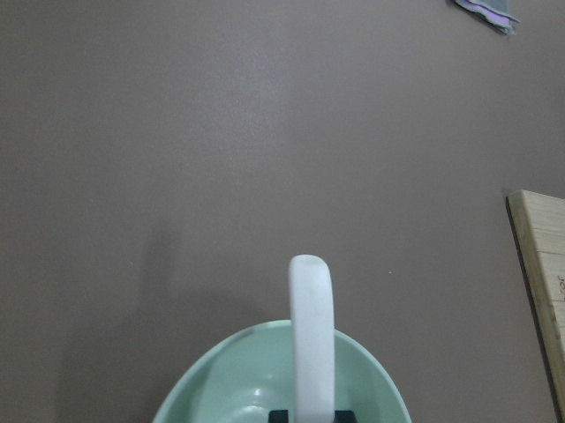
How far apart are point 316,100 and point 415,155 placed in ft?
0.34

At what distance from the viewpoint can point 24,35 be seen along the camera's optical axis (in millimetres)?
236

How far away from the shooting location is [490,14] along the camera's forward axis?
1.687 feet

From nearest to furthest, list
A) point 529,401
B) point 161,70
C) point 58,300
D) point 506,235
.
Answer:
point 58,300 → point 161,70 → point 529,401 → point 506,235

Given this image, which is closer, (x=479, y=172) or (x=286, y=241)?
(x=286, y=241)

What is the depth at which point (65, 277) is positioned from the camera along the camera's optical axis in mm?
206

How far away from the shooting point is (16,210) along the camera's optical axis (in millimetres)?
205

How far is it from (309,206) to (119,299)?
138 millimetres

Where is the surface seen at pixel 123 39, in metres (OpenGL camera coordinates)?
(-0.103, 0.113, -0.266)

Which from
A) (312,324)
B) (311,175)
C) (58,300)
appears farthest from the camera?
(311,175)

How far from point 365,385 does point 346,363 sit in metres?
0.01

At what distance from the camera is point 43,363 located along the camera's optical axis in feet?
0.62

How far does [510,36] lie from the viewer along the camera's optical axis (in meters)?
0.53

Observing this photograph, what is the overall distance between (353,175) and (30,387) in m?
0.24

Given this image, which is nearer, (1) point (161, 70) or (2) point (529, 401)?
(1) point (161, 70)

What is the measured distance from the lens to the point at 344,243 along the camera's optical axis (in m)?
0.29

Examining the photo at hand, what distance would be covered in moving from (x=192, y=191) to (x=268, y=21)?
0.17m

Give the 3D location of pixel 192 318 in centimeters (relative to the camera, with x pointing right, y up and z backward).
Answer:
(-5.0, -5.8, -22.7)

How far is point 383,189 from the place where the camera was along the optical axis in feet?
1.08

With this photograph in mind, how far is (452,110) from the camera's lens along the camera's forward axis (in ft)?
1.35

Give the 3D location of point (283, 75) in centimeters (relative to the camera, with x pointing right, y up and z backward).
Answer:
(0.1, 10.8, -32.1)

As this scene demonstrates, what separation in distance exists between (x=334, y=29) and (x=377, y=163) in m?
0.13

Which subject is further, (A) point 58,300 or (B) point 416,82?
(B) point 416,82
